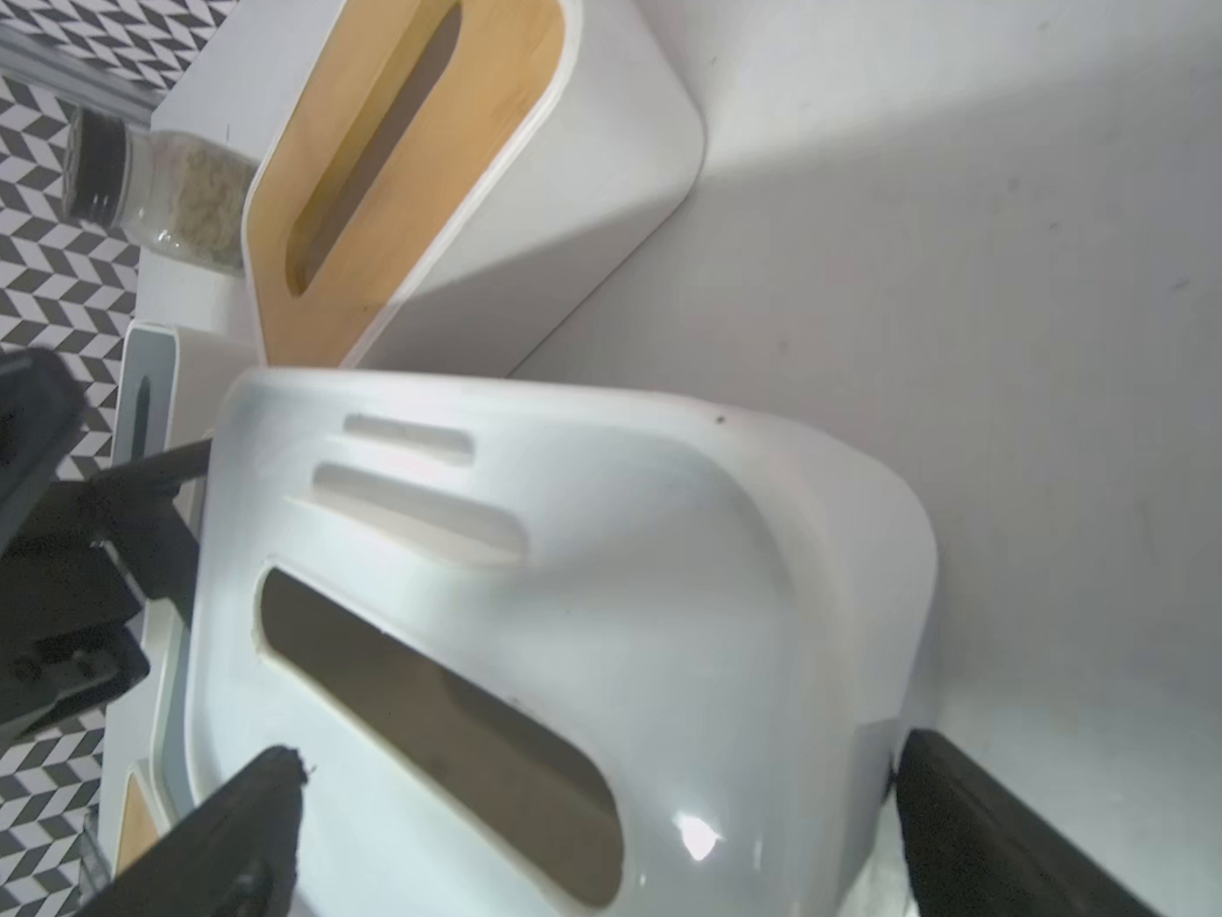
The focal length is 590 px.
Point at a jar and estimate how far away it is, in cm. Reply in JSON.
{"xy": [159, 189], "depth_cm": 24.5}
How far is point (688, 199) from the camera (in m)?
0.18
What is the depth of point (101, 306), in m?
0.63
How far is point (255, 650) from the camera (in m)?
0.16
